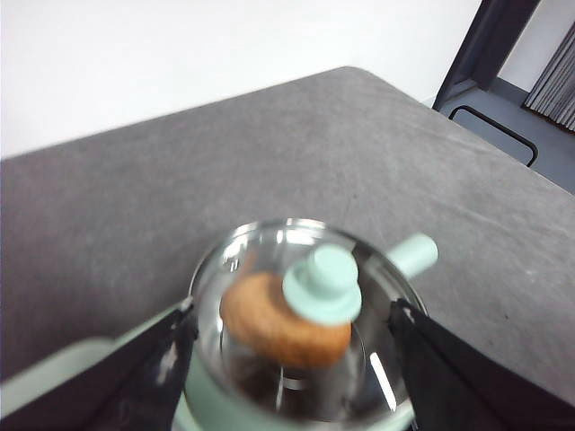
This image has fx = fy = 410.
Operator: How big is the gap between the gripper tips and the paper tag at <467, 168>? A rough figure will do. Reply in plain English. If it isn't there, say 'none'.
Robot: none
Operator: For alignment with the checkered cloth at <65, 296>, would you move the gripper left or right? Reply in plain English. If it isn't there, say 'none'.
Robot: none
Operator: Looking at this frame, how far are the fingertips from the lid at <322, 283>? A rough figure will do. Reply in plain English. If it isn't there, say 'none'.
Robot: About 11 cm.
